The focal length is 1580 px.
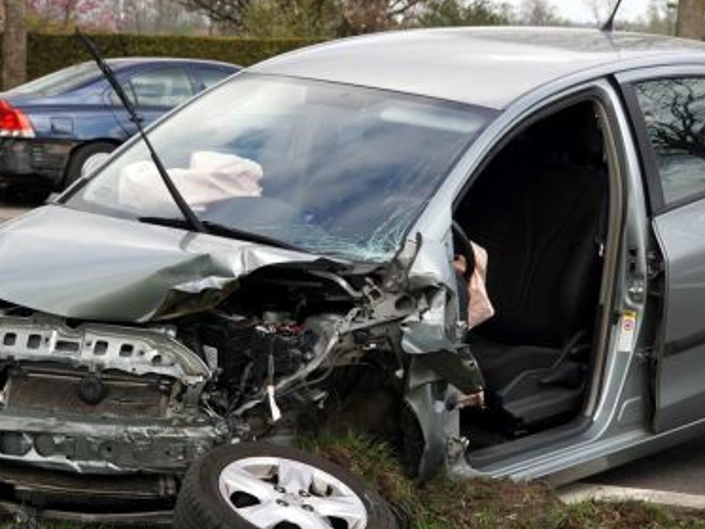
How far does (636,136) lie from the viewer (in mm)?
5738

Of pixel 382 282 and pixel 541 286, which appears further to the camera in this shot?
pixel 541 286

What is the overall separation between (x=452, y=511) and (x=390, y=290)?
0.71m

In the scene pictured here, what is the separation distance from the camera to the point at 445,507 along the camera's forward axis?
4.79 metres

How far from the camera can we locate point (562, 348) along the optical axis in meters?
5.95

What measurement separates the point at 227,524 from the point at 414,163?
172 centimetres

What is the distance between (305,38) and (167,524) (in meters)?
28.9

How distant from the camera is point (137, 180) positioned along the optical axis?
557cm

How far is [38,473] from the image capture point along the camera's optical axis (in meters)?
4.47

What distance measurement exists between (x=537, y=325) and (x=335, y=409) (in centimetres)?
143

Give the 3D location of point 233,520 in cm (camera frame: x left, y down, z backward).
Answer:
(30, 65, -400)

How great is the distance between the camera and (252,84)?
6.12 m

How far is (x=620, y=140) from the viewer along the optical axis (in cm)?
567

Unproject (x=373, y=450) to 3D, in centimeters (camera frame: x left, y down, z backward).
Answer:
(-6, 57, -480)

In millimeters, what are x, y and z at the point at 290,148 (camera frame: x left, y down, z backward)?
(219, -408, -5559)

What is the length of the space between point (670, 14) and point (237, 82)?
3973 cm

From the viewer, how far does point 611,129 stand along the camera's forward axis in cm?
567

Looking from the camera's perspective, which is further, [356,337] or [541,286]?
[541,286]

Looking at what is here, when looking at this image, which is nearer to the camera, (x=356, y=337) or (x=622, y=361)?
(x=356, y=337)

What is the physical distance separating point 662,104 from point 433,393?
6.04 feet

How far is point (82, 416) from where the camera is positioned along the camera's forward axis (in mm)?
4422
